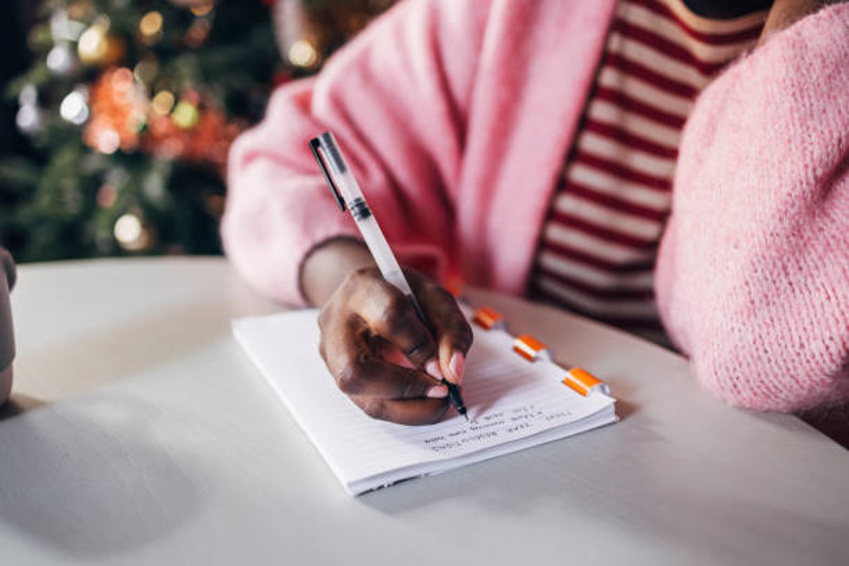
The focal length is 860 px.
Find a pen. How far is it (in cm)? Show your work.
Location: (368, 229)
Edges: (318, 138), (468, 418)
Apparent size = sqrt((468 - 318)^2 + (418 - 138)^2) = 318 px
Physical size: about 14.8 cm
Depth = focal length * physical size / apparent size = 860 * 14.8 / 318 = 40.0 cm
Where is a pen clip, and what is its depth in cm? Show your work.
Location: (325, 171)
Edges: (311, 139), (343, 211)
Apparent size = sqrt((343 - 311)^2 + (211 - 139)^2) = 79 px
Physical size: about 3.7 cm
Depth = focal length * physical size / apparent size = 860 * 3.7 / 79 = 40.3 cm
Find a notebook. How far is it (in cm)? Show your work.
Location: (430, 448)
Edges: (272, 387), (613, 421)
Apparent size = sqrt((613 - 272)^2 + (421 - 387)^2) = 343 px
Physical size: about 15.0 cm
Depth = focal length * physical size / apparent size = 860 * 15.0 / 343 = 37.6 cm
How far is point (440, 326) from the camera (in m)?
0.389
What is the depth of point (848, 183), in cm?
37.8
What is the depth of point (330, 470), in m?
0.347
